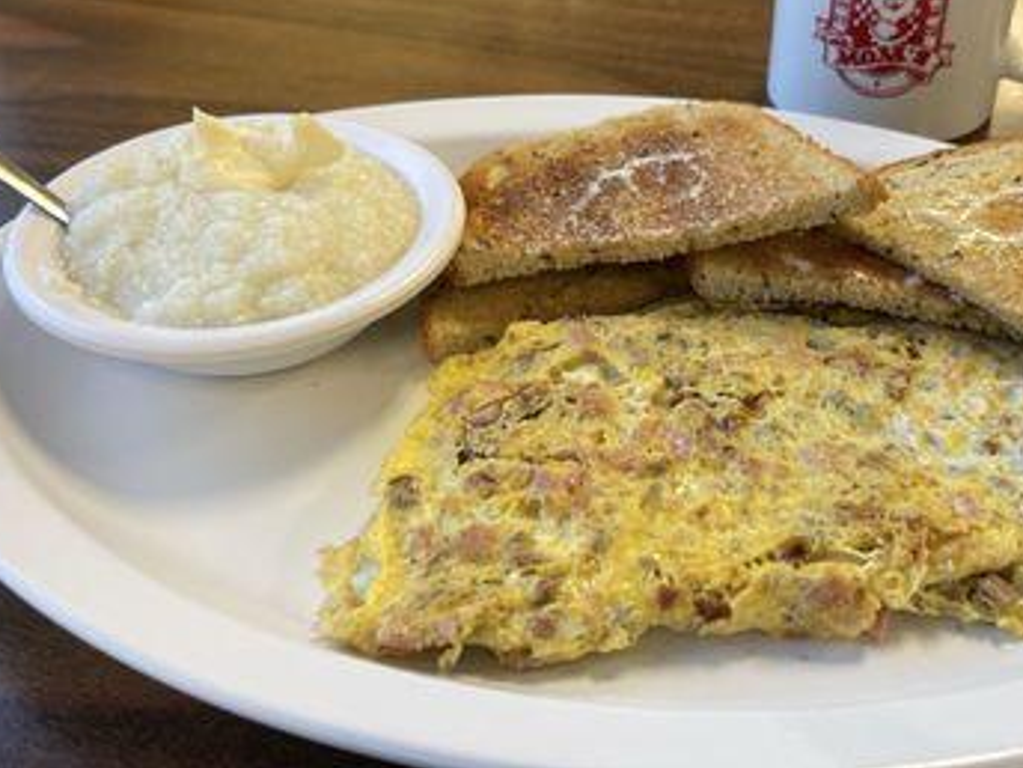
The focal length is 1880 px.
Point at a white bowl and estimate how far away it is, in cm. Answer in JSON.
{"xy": [236, 340], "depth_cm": 44.1}
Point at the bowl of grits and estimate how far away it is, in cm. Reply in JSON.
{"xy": [236, 242], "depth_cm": 45.7}
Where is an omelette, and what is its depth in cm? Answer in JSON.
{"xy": [759, 486], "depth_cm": 40.8}
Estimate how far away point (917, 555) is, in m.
0.392
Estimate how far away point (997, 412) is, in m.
0.429
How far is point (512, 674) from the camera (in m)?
0.385
